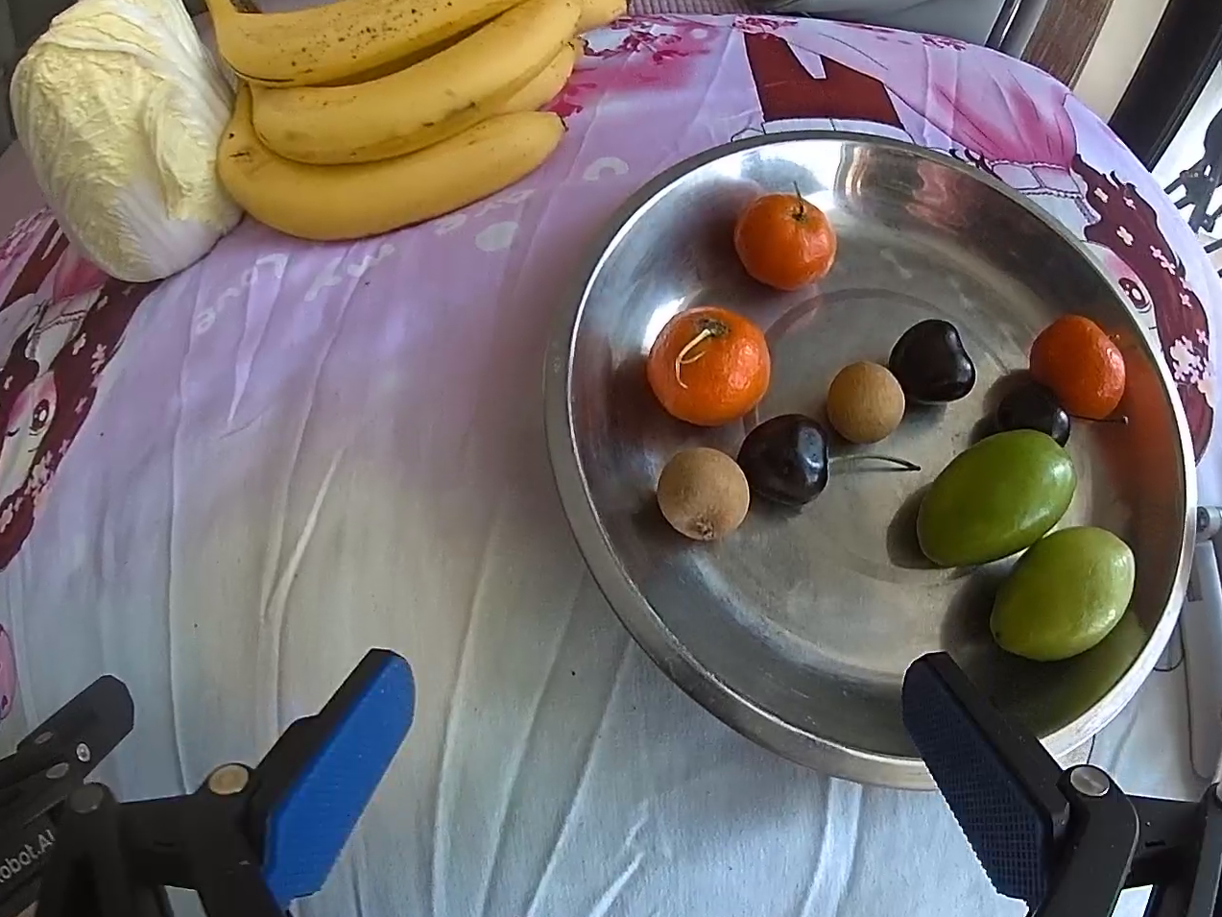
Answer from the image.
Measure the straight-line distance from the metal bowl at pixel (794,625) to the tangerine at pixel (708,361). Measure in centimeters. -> roughly 8.9 centimeters
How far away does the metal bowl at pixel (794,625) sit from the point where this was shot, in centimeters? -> roughly 18.6 centimeters
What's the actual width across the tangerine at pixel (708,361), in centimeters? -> roughly 4.0 centimeters
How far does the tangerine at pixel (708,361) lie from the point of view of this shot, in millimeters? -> roughly 182 millimeters
